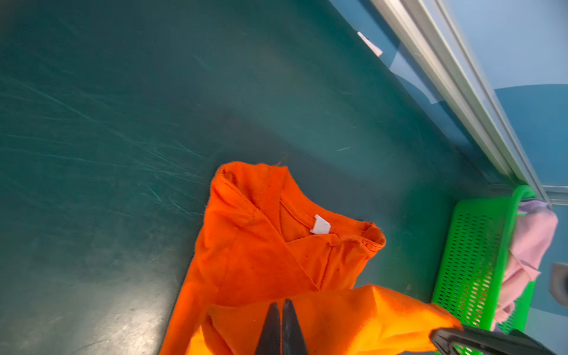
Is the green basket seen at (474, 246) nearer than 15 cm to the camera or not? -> No.
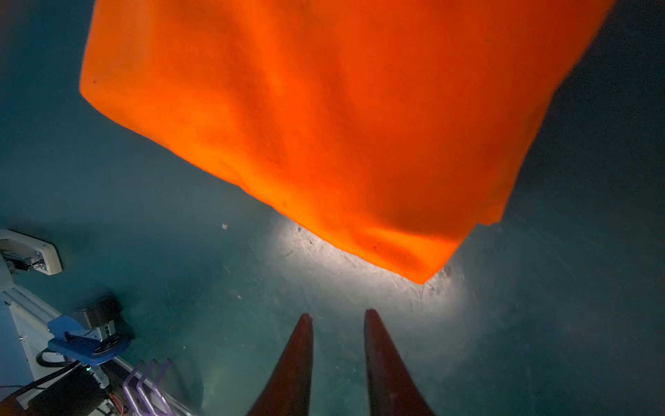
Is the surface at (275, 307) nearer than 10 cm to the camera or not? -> No.
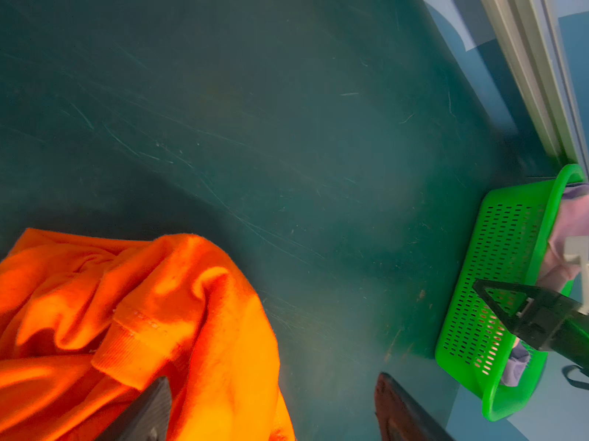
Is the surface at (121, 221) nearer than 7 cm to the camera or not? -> No.
